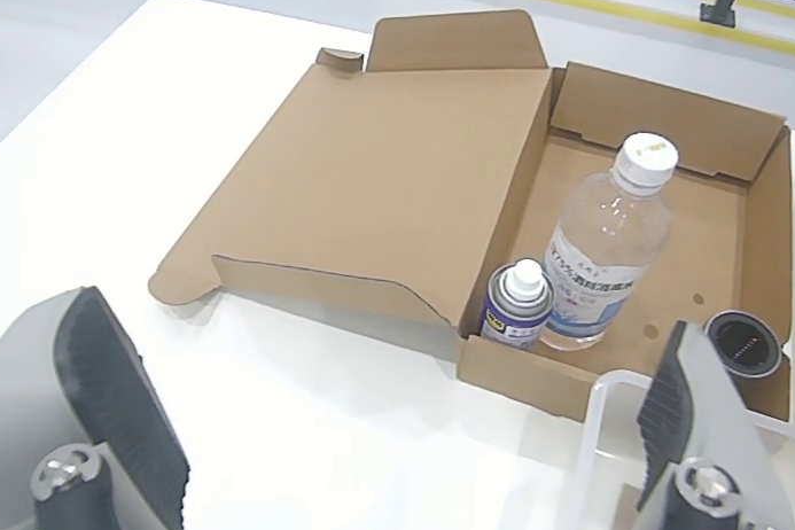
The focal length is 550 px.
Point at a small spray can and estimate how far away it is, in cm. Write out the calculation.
Pixel: (519, 294)
Edges: (487, 295), (549, 308)
Size in pixels = √((549 − 487)² + (308 − 295)²) = 63 px
Physical size ≈ 4.0 cm
Distance = focal length × physical size / size in pixels = 550 × 4.0 / 63 = 34.9 cm
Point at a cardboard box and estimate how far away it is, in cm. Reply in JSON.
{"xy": [386, 188], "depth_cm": 47.0}
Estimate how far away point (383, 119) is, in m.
0.534
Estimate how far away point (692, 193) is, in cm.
52.1
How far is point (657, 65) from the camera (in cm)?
191.2
